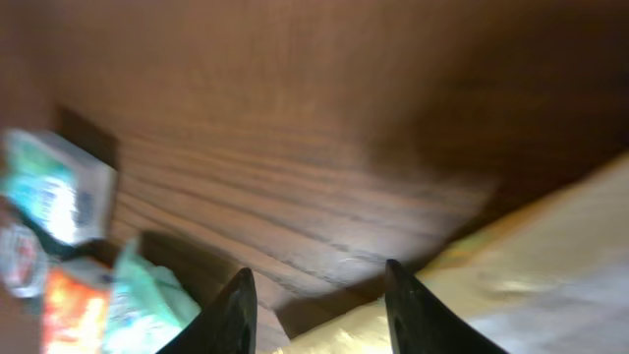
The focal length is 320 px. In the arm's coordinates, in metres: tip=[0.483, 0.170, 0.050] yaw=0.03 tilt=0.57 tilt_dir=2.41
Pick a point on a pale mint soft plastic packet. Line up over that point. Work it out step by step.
Pale mint soft plastic packet: at (153, 309)
Where the gripper would land: (363, 247)
Gap right in the picture ≈ -0.103 m
Gap up in the picture ≈ -0.038 m
Picture right, in the arm's axes = (cos(yaw), sin(yaw)) = (cos(0.03), sin(0.03)) = (1.000, 0.030)
Picture up, in the arm's axes = (-sin(yaw), cos(yaw)) = (-0.030, 1.000)
Move = gap right · picture right + gap up · picture up = -0.103 · (1.000, 0.030) + (-0.038) · (-0.030, 1.000) = (-0.102, -0.041) m
New position = tip + move = (0.483, 0.170) + (-0.102, -0.041) = (0.381, 0.129) m
Length of the move = √((-0.102)² + (-0.041)²) = 0.110 m
Lined up already (within 0.02 m)? 0.110 ≥ 0.02, so no
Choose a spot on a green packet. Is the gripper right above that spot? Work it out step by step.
Green packet: at (60, 181)
Where the gripper would land: (363, 247)
Gap right in the picture ≈ -0.175 m
Gap up in the picture ≈ 0.026 m
Picture right, in the arm's axes = (cos(yaw), sin(yaw)) = (cos(0.03), sin(0.03)) = (1.000, 0.030)
Picture up, in the arm's axes = (-sin(yaw), cos(yaw)) = (-0.030, 1.000)
Move = gap right · picture right + gap up · picture up = -0.175 · (1.000, 0.030) + 0.026 · (-0.030, 1.000) = (-0.176, 0.021) m
New position = tip + move = (0.483, 0.170) + (-0.176, 0.021) = (0.307, 0.191) m
Length of the move = √((-0.176)² + 0.021²) = 0.177 m
Lined up (within 0.02 m)? 0.177 ≥ 0.02, so no
